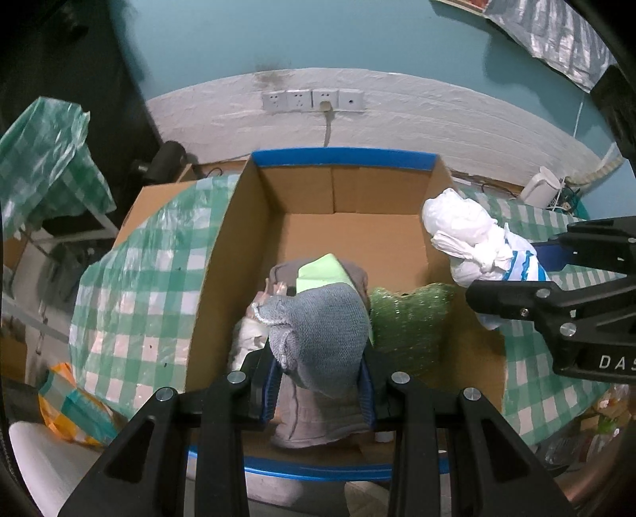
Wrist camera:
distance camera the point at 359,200 319 millimeters.
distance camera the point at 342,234 328 millimeters.
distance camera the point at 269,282 243 millimeters.
